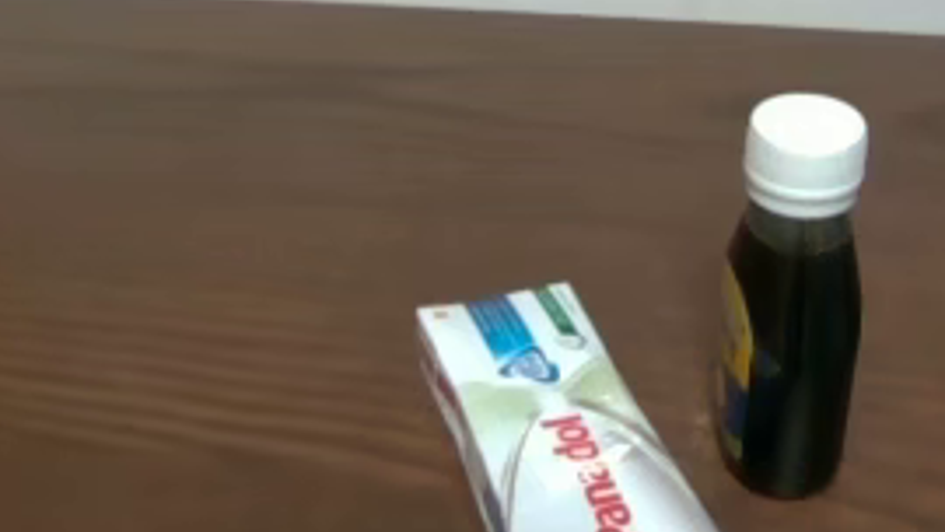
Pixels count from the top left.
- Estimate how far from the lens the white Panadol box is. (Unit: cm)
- 27.7 cm
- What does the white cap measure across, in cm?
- 2.8 cm
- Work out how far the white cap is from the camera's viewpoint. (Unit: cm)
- 27.6 cm
